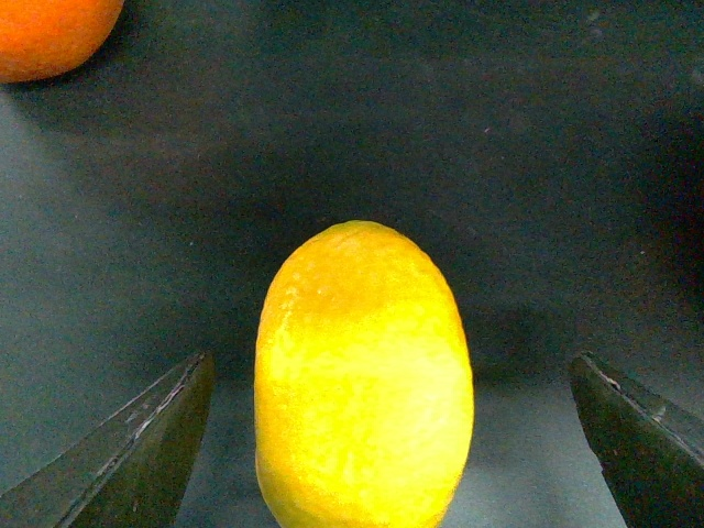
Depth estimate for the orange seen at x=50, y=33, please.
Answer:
~14.8 cm
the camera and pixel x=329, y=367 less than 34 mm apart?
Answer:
nope
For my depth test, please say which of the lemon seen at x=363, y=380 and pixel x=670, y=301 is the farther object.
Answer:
pixel x=670, y=301
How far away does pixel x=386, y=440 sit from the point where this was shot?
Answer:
~8.0 cm
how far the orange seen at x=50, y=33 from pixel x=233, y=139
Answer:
~6.8 cm
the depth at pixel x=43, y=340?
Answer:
~14.0 cm
